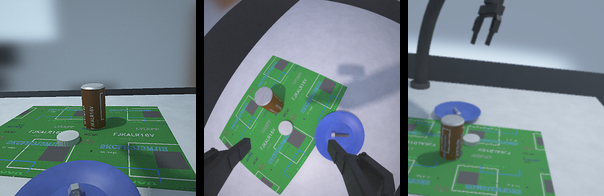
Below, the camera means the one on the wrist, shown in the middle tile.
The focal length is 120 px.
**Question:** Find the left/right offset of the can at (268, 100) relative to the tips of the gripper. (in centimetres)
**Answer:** left 7.7 cm

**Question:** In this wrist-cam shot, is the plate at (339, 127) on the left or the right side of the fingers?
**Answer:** right

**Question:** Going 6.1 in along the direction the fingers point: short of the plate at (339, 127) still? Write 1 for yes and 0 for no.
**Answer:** 1

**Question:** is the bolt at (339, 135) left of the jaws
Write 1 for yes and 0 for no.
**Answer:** 0

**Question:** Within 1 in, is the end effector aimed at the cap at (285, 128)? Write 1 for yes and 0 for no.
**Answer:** 0

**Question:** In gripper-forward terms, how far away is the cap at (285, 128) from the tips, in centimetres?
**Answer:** 29.6 cm

